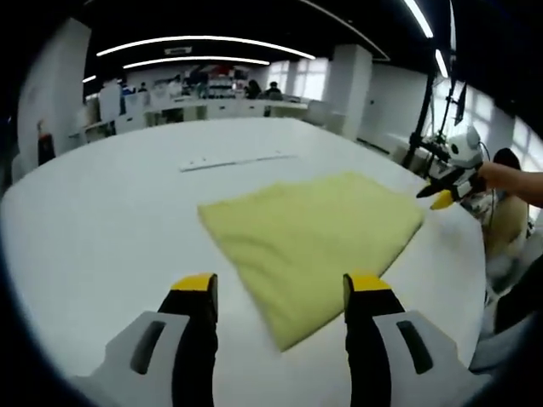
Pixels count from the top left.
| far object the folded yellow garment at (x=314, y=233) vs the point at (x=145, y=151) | The point at (x=145, y=151). |
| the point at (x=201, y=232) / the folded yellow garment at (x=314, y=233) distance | 0.14 m. |
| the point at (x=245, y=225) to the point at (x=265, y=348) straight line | 0.15 m. |
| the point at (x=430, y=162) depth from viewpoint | 1.16 m. |
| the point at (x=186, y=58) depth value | 3.54 m. |
